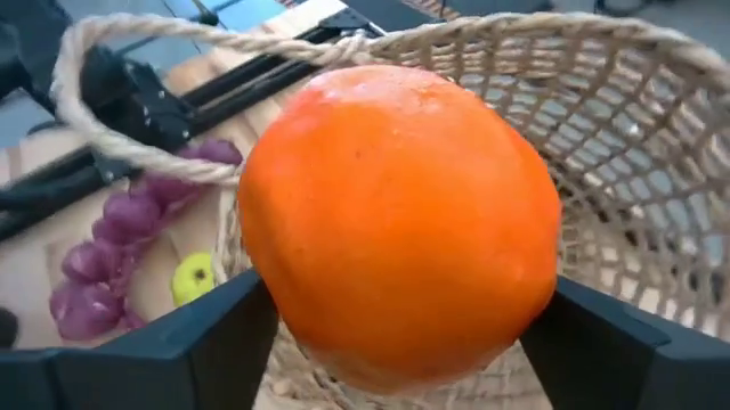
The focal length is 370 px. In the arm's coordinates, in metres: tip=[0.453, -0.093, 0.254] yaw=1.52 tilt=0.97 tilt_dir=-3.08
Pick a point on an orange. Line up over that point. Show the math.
Orange: at (398, 222)
Where the gripper would land: (395, 269)
Offset right in the image ~ 0.004 m
Offset up in the image ~ -0.012 m (measured in the arm's xy plane; from this camera angle, the point appears above the landing spot)
Image right, in the arm's axes = (cos(yaw), sin(yaw)) = (cos(1.52), sin(1.52)) = (0.051, 0.999)
Image up, in the arm's axes = (-sin(yaw), cos(yaw)) = (-0.999, 0.051)
Move = offset right * image right + offset up * image up = 0.004 * (0.051, 0.999) + (-0.012) * (-0.999, 0.051) = (0.012, 0.003) m
Target = tip + move = (0.453, -0.093) + (0.012, 0.003) = (0.465, -0.090) m
Distance to move = sqrt(0.012**2 + 0.003**2) = 0.012 m
Already lined up (within 0.02 m)? 0.012 < 0.02, so yes
